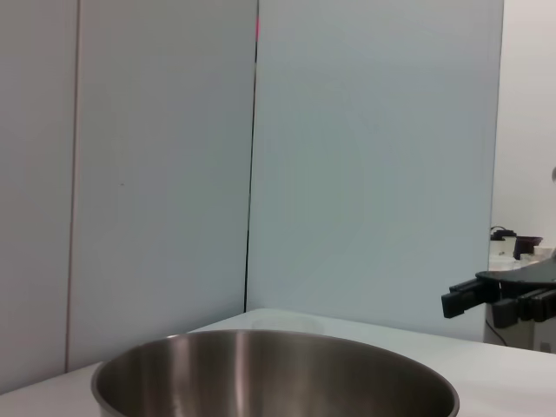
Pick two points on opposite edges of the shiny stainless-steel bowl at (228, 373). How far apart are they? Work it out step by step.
Real span ≈ 21.9 cm
Edges: (95, 373), (437, 373)
Apparent span = 437 - 95 = 342 px
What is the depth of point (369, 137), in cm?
82.9
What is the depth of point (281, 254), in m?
0.907
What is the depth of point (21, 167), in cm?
51.6
